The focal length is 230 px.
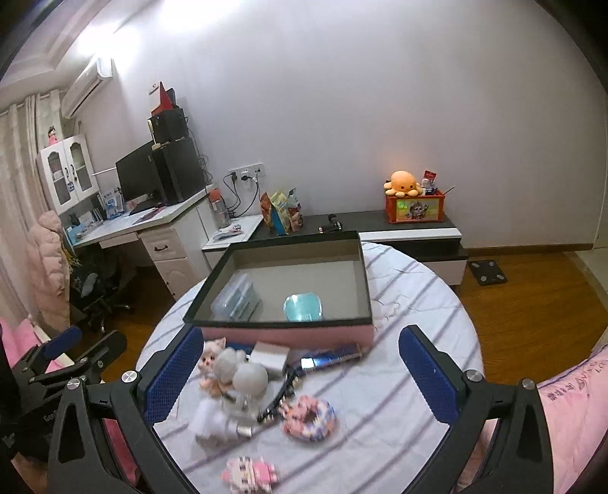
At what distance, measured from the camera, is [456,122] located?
977mm

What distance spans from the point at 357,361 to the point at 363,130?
1264 millimetres

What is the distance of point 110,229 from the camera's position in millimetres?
1296

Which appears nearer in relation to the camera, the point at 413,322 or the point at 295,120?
the point at 413,322

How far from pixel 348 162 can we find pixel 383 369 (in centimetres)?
125.3

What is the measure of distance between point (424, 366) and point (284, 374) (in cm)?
23.7

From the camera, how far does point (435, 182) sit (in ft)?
4.002

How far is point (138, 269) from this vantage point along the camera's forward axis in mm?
2171

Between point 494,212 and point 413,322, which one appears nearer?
point 413,322

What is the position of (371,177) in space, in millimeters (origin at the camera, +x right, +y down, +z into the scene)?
(430, -496, 1295)

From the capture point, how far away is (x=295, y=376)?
10.58 inches

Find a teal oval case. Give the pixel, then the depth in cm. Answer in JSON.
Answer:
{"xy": [303, 308], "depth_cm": 33.1}

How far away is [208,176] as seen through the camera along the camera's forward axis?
4.778ft

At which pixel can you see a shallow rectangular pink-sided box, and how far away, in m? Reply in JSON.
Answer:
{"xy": [289, 334], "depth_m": 0.299}

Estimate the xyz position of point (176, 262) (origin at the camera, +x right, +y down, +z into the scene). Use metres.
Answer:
(-0.707, 0.010, 1.214)

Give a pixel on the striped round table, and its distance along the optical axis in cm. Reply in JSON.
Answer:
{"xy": [418, 304], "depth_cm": 33.1}

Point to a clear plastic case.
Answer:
(236, 300)

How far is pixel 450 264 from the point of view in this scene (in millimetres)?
1093

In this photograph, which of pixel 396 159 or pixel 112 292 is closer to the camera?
pixel 396 159

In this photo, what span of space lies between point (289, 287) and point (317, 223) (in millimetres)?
982

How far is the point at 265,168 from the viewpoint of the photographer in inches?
54.17
